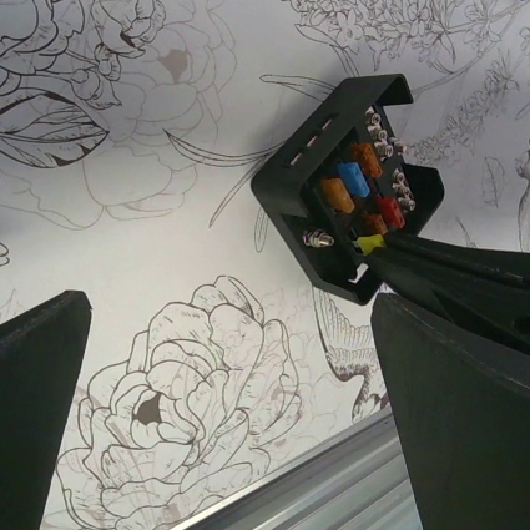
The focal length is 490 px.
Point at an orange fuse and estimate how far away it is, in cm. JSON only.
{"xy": [336, 191], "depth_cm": 22.5}
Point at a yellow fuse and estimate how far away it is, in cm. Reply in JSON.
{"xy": [368, 243], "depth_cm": 24.1}
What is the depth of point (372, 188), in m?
0.249
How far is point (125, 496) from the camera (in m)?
0.228
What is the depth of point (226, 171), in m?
0.224
